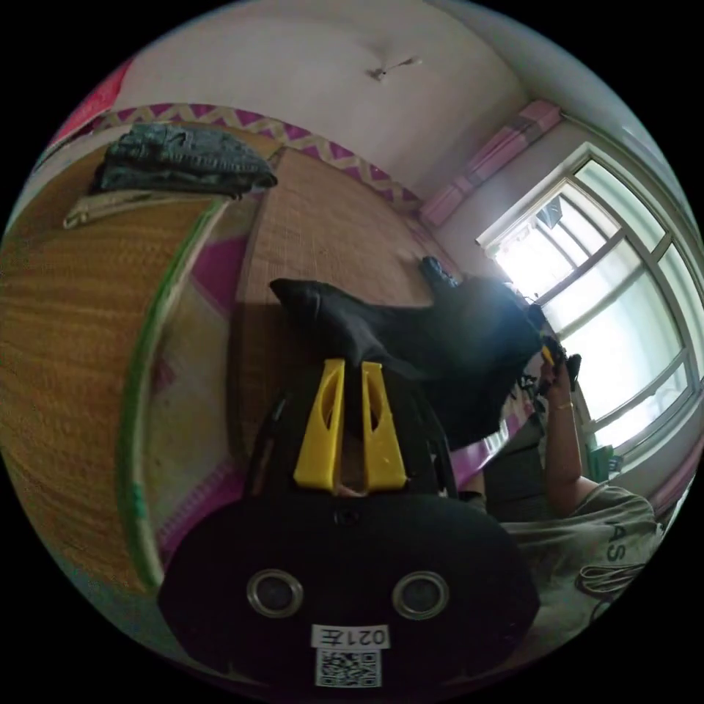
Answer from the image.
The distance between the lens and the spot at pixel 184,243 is 20.5 centimetres.
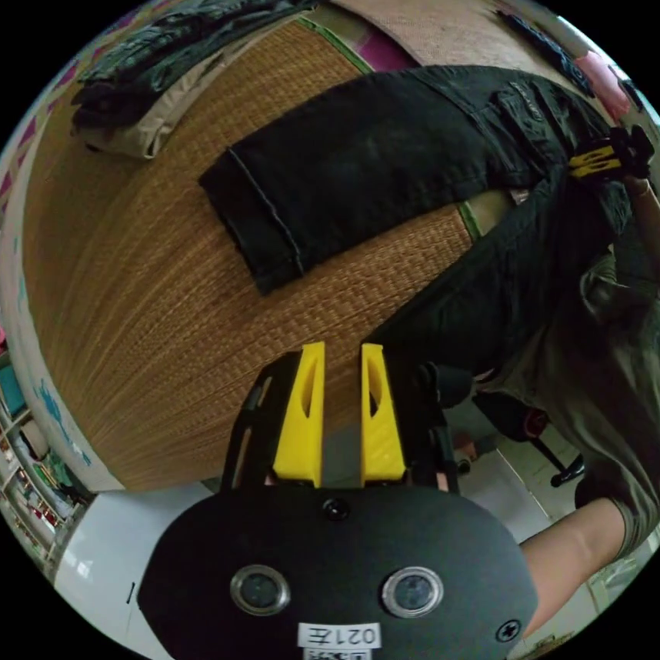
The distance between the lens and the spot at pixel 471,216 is 18.5 centimetres.
